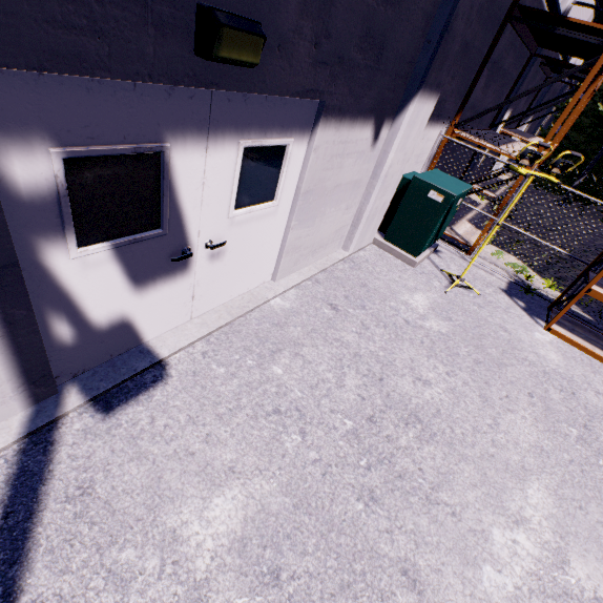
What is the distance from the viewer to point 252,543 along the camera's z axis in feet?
8.51

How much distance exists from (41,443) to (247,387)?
180 centimetres

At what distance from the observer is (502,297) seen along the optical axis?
701 cm

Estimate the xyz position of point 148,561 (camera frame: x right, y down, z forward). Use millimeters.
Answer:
(-1076, 1832, 2349)

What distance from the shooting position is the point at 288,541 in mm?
2667

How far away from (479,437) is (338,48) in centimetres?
453

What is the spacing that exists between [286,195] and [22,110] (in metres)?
2.75

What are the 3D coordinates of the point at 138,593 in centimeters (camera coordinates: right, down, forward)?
(-108, 194, 221)

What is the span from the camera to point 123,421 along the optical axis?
3.03m

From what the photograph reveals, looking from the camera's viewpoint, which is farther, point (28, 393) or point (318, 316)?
point (318, 316)

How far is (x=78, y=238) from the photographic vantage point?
2462 mm

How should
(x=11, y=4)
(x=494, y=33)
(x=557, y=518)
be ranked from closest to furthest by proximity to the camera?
1. (x=11, y=4)
2. (x=557, y=518)
3. (x=494, y=33)

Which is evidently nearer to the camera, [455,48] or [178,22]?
[178,22]

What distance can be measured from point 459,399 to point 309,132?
150 inches

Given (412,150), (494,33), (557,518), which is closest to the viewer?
(557,518)

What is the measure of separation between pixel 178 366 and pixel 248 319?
1.14 metres

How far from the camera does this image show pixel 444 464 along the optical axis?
3592 mm

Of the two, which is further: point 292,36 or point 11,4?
point 292,36

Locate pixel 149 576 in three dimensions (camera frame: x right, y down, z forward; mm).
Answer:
(-1043, 1889, 2292)

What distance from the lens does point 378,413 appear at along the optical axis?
3874 mm

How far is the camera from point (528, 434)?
4260 millimetres

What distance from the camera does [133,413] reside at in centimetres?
311

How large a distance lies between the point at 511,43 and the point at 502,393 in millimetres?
7977
